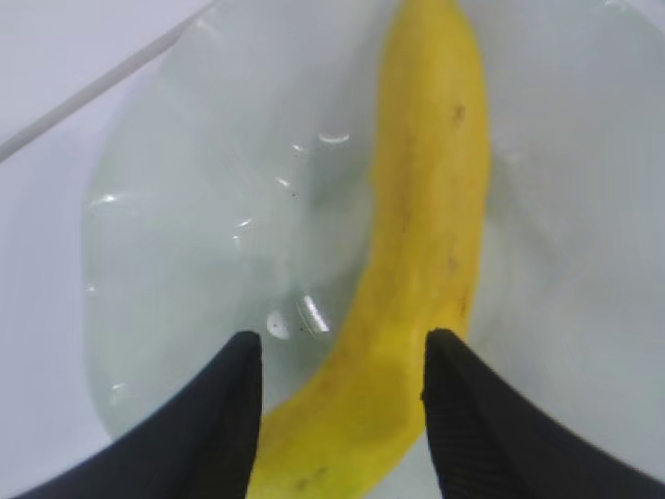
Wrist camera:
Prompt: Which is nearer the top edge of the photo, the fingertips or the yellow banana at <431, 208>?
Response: The yellow banana at <431, 208> is nearer the top of the photo than the fingertips.

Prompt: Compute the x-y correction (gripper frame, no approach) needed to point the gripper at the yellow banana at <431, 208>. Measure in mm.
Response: The gripper should go 28 millimetres to the right and 23 millimetres up.

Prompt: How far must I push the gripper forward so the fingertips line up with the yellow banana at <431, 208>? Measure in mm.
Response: Close to 48 millimetres.

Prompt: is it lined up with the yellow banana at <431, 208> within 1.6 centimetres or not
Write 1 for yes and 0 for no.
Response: 0

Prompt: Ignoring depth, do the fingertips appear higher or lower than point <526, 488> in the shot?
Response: In the shot, the fingertips appear higher than point <526, 488>.

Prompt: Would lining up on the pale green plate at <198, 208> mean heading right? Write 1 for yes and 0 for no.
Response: 0

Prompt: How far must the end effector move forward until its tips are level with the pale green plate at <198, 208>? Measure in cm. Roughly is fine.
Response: 8 centimetres more.

